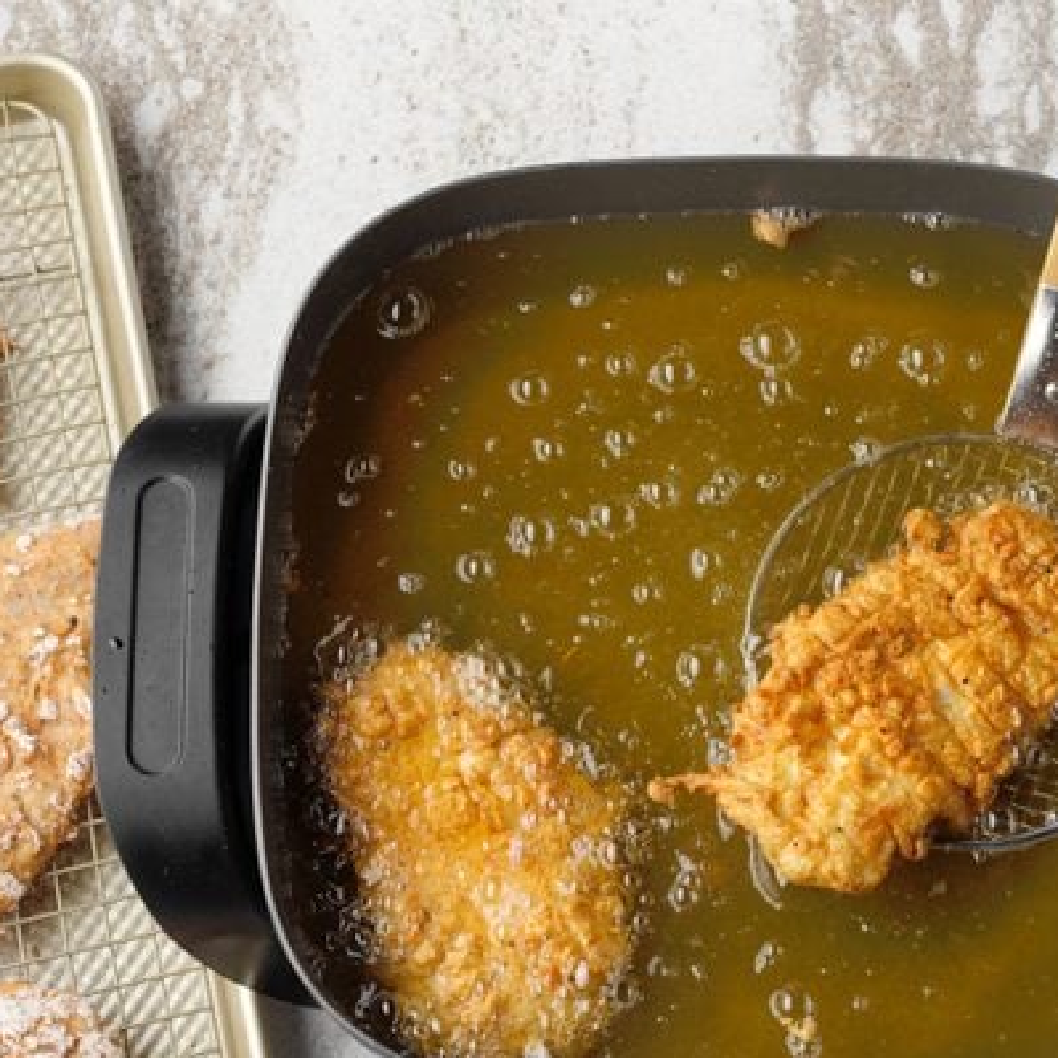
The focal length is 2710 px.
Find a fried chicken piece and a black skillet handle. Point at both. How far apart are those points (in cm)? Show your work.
Fried chicken piece: at (481, 863), depth ≈ 84.6 cm
Black skillet handle: at (184, 685), depth ≈ 79.2 cm
Offset in the image plane ≈ 9.9 cm
Depth offset = 84.6 − 79.2 = 5.4 cm
Distance = √(offset in the image plane² + depth offset²) = √(9.9² + 5.4²) = 11.3 cm
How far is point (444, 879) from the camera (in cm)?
84.3
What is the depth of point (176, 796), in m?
0.791
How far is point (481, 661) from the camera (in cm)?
85.1
